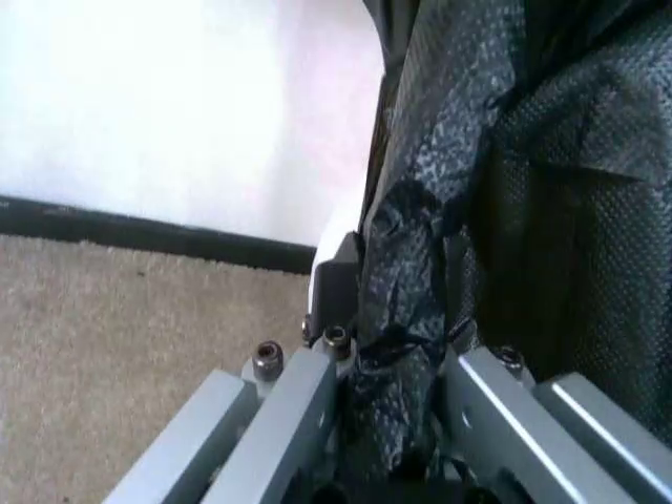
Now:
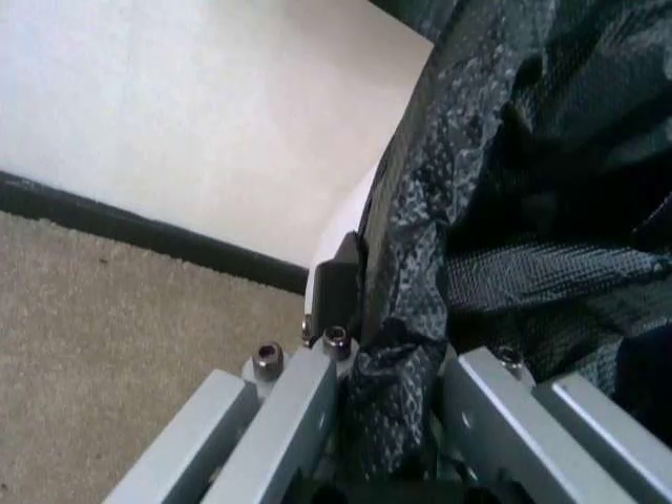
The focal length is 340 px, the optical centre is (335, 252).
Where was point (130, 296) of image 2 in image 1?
[168, 305]
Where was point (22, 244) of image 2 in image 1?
[66, 268]
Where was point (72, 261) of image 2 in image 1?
[112, 278]
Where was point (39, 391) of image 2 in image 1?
[91, 407]
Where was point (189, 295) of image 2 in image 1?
[225, 296]
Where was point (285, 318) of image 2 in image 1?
hidden
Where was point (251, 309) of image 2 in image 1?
[288, 301]
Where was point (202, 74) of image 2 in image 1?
[206, 65]
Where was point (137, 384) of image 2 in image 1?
[180, 391]
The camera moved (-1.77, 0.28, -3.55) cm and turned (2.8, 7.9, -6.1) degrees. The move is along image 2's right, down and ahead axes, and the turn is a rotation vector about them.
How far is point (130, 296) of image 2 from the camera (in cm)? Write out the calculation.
Same point in image 1: (168, 305)
Lens distortion: small, but non-square pixels can throw off triangulation
Depth by eye ≈ 48.0 cm
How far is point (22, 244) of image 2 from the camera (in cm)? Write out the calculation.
Same point in image 1: (66, 268)
Lens distortion: small
Corrected for the turn = (66, 268) rotated by (-2.8, -7.9, 6.1) degrees = (-22, 253)
Parallax in x = -22 - 22 = -44 px
Pixels from centre = -22 - 335 = -357 px
Depth = (focal length · move right - pixels from centre · move ahead) / parallax = (340 · (-1.77) - (-357) · (-3.55)) / (-44) = (-601.8 - 1267.35) / (-44) = -1869.15 / (-44) = 42.5 cm
